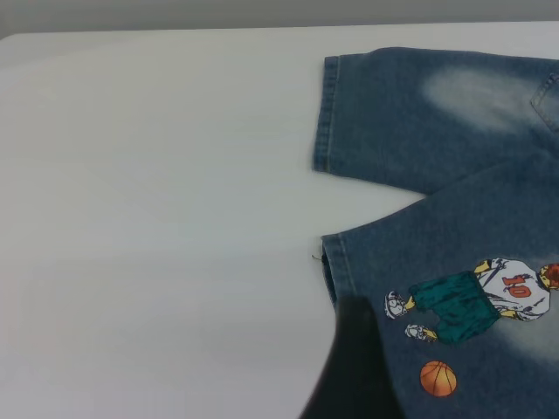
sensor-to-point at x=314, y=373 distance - 435 mm
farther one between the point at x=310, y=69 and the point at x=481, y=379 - the point at x=310, y=69
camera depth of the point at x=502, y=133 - 585 mm
